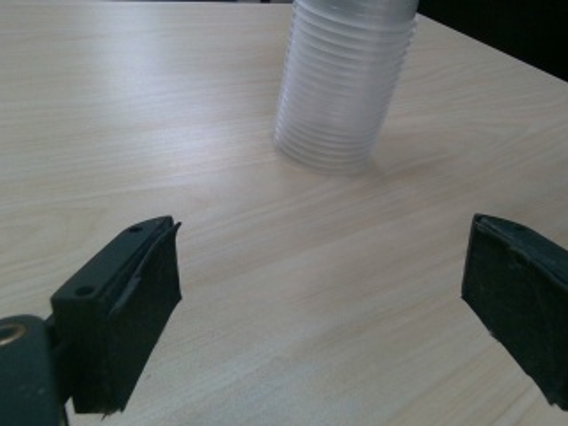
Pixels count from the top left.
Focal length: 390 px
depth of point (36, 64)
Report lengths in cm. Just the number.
29.8
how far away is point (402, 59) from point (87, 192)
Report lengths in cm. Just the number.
18.7
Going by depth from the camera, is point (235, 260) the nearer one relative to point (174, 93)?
Yes
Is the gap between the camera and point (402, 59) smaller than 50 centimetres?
Yes
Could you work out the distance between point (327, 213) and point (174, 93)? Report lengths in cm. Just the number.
16.4
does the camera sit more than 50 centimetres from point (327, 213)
No
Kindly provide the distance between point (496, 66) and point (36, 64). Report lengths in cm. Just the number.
50.4
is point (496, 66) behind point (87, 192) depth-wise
Yes
